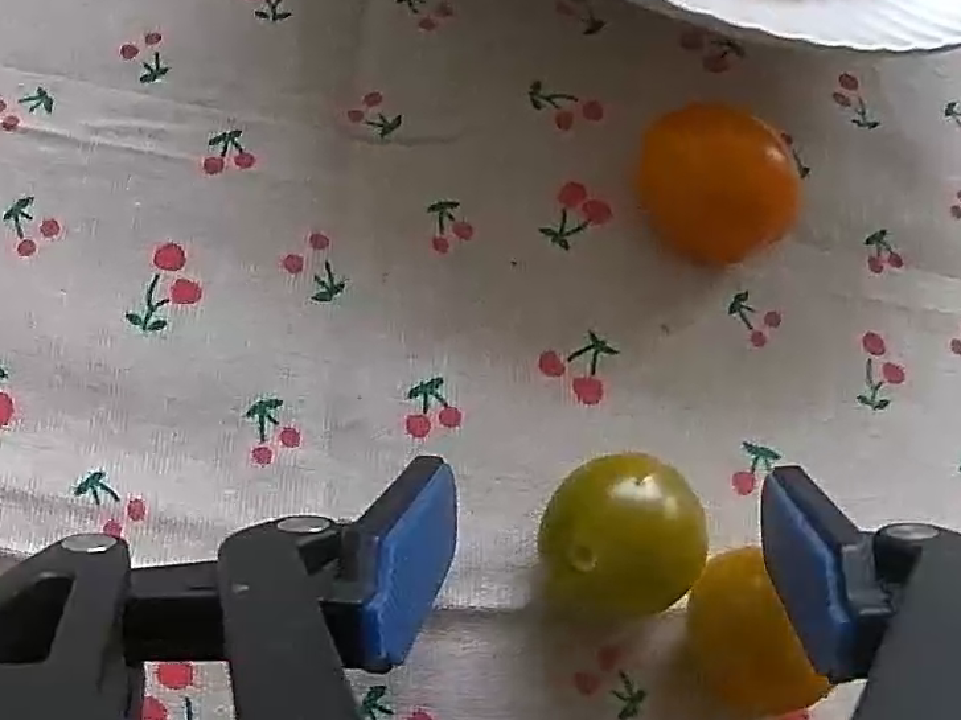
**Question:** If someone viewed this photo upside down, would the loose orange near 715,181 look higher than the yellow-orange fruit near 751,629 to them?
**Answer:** No

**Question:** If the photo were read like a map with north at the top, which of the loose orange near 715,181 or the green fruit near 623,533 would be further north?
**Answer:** The loose orange

